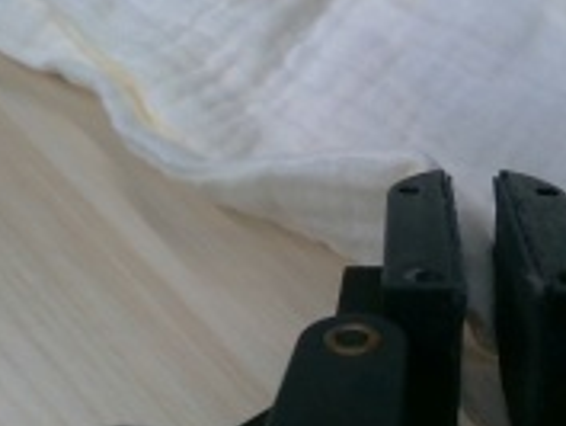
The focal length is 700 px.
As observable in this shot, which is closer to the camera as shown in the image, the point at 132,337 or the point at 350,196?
the point at 350,196

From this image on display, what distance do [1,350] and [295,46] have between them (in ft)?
0.258

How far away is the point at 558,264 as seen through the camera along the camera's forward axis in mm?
71

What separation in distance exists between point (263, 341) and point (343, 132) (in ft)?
0.130

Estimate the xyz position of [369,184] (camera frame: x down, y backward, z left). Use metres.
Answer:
(-0.004, -0.101, -0.013)

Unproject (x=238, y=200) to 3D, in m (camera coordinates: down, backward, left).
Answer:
(-0.002, -0.125, 0.007)

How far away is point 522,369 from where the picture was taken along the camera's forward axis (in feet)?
0.237

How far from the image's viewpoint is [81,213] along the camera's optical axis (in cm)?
14.6

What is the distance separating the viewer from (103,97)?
143 mm

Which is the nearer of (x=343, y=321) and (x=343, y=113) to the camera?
(x=343, y=321)

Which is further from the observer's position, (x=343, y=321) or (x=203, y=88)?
(x=203, y=88)

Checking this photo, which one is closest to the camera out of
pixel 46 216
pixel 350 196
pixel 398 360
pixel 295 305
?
pixel 398 360

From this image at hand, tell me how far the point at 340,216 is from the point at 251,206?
2.4 centimetres

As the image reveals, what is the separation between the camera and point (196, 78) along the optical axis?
0.447ft

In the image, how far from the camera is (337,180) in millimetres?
103

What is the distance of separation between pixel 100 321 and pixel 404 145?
0.209 ft

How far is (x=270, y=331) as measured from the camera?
0.127 m

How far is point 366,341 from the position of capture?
6.8 centimetres

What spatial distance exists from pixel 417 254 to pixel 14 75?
0.395 feet

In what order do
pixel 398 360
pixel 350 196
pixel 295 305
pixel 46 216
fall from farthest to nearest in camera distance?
pixel 46 216 → pixel 295 305 → pixel 350 196 → pixel 398 360

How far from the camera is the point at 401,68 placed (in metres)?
0.135

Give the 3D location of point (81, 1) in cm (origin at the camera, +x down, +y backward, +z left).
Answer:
(-4.8, -16.4, 4.5)
